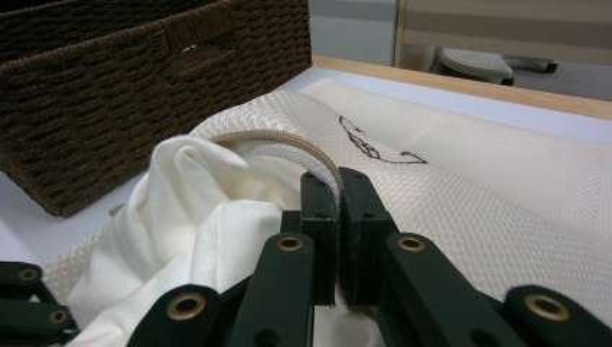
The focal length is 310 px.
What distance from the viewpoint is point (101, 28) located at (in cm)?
45.7

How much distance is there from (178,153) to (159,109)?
20.7cm

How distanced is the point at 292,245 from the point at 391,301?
0.026 m

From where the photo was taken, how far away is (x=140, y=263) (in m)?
0.120

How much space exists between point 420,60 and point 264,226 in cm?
162.6

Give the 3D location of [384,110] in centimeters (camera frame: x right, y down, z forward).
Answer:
(8.7, -6.9, 34.0)

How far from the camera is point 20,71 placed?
0.211 meters

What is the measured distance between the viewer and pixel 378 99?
359mm

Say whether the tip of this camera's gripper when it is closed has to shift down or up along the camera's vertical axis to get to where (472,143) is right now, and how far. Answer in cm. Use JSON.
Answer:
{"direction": "up", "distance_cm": 3.6}

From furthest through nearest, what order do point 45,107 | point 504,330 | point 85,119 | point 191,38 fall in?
point 191,38
point 85,119
point 45,107
point 504,330

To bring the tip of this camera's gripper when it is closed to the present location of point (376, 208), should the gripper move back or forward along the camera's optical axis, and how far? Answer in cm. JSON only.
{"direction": "back", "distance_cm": 2.9}

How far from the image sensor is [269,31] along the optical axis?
372mm

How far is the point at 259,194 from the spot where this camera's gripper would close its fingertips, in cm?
3.4

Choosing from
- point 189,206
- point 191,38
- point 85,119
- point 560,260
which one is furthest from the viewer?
point 191,38

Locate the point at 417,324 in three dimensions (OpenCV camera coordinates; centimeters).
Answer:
(2.0, 2.6, 5.5)

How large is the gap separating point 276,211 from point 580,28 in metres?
1.337

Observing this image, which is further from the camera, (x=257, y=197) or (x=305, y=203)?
(x=257, y=197)

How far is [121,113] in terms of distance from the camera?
269mm

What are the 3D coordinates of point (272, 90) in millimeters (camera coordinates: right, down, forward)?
(-43, -110, 411)

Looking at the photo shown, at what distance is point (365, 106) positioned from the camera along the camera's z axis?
1.148 feet

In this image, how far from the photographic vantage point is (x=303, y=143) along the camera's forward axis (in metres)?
0.111

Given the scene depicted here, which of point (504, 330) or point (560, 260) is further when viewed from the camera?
point (560, 260)

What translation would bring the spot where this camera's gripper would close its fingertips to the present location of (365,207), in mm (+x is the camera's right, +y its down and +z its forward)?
(7, 1, -28)

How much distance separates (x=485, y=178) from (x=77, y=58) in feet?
1.068

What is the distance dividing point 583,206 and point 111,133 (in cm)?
36.7

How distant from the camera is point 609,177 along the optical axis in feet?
0.770

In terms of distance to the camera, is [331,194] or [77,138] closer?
[331,194]
